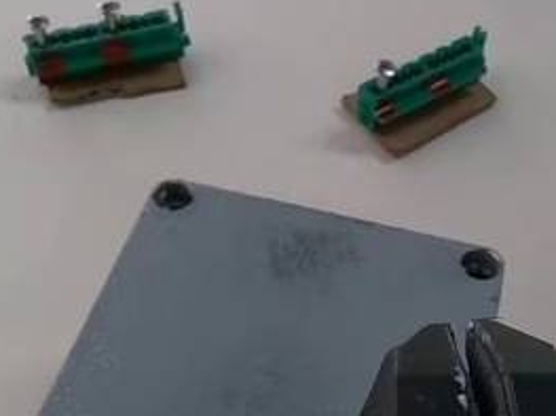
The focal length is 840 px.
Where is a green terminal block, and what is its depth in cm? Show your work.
Pixel: (406, 89)
Edges: (355, 108), (482, 50)
Apparent span = sqrt((482 - 355)^2 + (108 - 50)^2) = 140 px
True span: about 4.6 cm
Depth = focal length * true span / apparent span = 840 * 4.6 / 140 = 27.6 cm
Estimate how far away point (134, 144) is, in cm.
26.2
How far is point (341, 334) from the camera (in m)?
0.147
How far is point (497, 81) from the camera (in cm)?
29.6
